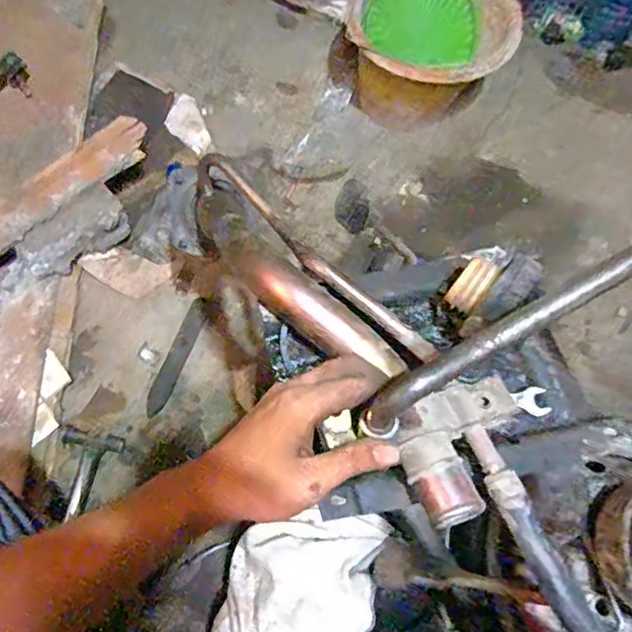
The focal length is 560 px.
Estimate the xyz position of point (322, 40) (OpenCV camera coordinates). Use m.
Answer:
(-0.002, -0.463, 1.043)

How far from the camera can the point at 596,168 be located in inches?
43.04

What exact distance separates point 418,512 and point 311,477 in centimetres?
42.7

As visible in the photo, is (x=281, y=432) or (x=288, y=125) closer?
(x=281, y=432)

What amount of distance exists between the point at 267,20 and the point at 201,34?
122 millimetres

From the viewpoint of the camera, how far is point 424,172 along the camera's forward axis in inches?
39.98

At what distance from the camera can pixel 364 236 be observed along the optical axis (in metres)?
0.969

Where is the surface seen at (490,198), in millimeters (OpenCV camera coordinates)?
(265, -179, 994)

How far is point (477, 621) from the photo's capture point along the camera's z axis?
2.210 ft

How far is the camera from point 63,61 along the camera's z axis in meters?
0.938

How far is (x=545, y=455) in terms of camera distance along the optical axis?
2.481ft

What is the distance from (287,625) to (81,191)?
0.617 m

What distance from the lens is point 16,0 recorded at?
871 millimetres

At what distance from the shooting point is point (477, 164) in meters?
1.013

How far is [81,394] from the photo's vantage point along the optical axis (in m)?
0.754

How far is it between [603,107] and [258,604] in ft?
3.345

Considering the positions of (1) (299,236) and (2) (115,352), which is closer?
(2) (115,352)

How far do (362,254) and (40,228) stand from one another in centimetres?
50.1

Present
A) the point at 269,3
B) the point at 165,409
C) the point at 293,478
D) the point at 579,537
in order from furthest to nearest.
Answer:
the point at 269,3
the point at 165,409
the point at 579,537
the point at 293,478

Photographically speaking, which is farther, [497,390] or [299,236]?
[299,236]

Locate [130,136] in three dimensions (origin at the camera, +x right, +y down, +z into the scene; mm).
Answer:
(-273, -255, 811)

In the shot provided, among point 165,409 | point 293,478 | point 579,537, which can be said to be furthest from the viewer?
point 165,409

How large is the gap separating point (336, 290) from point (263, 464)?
16.3cm
